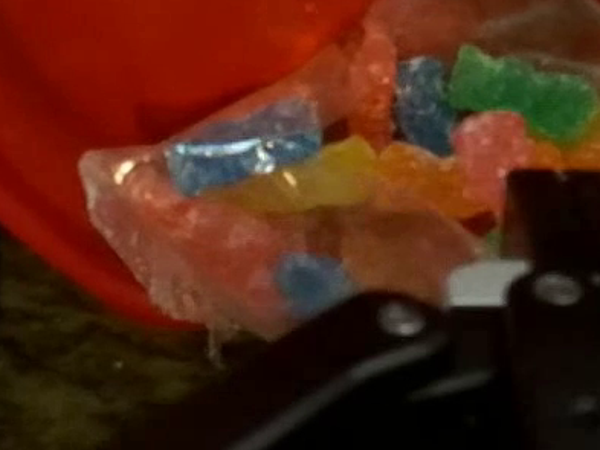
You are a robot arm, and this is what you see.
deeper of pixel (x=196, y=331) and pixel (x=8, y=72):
pixel (x=196, y=331)
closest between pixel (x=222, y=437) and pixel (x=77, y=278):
pixel (x=222, y=437)
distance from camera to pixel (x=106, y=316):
11.2 inches
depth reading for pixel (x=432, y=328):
4.7 inches
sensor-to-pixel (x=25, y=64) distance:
8.5 inches
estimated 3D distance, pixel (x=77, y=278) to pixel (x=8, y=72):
2.0 inches
